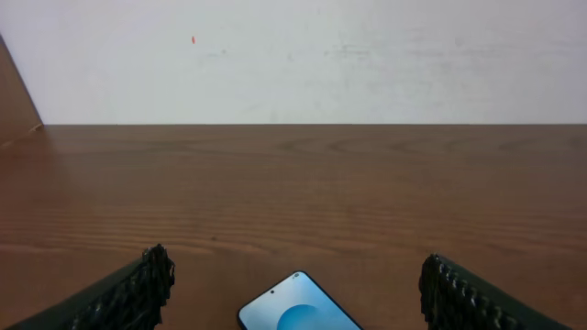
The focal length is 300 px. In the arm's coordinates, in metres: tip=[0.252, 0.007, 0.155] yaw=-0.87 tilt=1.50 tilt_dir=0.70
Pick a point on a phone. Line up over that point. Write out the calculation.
Phone: pixel (294, 306)
Where the gripper would land: below the image
Error right in the image ~ -0.001 m
Error up in the image ~ 0.096 m
Image right, in the arm's axes = (cos(yaw), sin(yaw)) = (cos(-0.87), sin(-0.87)) = (0.645, -0.764)
Image up, in the arm's axes = (-sin(yaw), cos(yaw)) = (0.764, 0.645)
Move = error right * image right + error up * image up = -0.001 * (0.645, -0.764) + 0.096 * (0.764, 0.645) = (0.073, 0.063) m
Target = tip + move = (0.252, 0.007) + (0.073, 0.063) = (0.325, 0.070) m
Length of the move = sqrt(0.073**2 + 0.063**2) = 0.096 m
Lined up already (within 0.02 m)? 0.096 >= 0.02, so no
